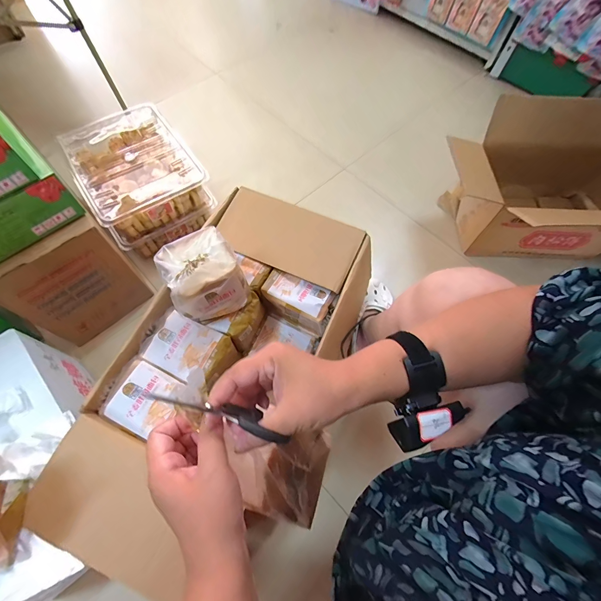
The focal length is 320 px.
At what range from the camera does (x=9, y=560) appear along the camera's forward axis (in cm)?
48.8

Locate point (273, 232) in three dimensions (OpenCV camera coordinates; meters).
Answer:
(-0.067, -0.169, 0.781)

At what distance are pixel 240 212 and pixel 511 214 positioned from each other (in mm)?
735

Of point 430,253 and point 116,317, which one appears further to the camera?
point 430,253

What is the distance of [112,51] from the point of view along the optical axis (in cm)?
158.3

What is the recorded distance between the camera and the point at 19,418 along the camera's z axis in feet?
1.946

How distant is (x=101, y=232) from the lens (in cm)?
68.7

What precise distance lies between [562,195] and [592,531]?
139.2 cm

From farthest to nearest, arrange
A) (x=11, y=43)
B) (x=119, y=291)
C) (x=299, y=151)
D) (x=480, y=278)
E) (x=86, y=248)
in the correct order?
(x=11, y=43) → (x=299, y=151) → (x=119, y=291) → (x=86, y=248) → (x=480, y=278)

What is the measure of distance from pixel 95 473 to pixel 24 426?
0.576ft

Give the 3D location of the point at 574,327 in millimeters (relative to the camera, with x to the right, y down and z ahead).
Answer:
(226, 22, 261)

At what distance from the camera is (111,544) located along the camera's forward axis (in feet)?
1.670

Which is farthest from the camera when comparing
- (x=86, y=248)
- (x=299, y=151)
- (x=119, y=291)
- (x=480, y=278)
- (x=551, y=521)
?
(x=299, y=151)

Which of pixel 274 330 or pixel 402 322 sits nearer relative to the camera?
pixel 402 322

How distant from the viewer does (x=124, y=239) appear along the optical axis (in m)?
0.937

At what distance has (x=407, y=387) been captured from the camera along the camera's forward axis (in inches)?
11.20

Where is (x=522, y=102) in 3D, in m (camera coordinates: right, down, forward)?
(0.610, -0.544, 0.869)

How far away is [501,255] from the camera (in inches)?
41.04

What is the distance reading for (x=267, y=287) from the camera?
2.342 ft

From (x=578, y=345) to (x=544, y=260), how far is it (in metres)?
0.993

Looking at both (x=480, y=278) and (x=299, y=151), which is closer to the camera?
(x=480, y=278)

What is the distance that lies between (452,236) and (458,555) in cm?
97.1

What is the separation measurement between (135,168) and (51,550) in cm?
89.6
